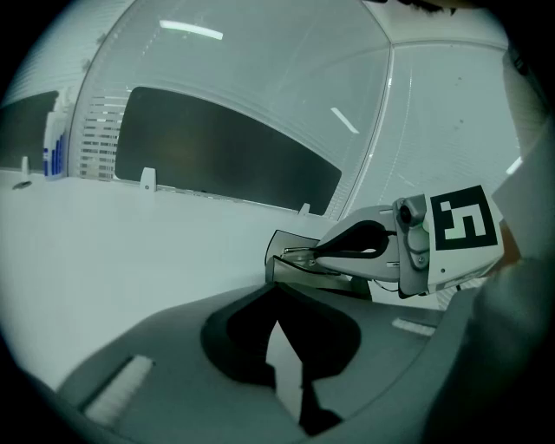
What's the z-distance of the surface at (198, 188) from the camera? About 0.307 metres
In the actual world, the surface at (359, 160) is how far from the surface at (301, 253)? About 0.715 metres
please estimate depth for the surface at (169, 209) About 0.213 metres
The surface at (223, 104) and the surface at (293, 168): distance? About 0.284 metres
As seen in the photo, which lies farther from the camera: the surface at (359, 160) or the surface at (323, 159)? The surface at (359, 160)
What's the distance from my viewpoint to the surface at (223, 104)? About 0.261 metres
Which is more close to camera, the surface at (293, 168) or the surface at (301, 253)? The surface at (301, 253)
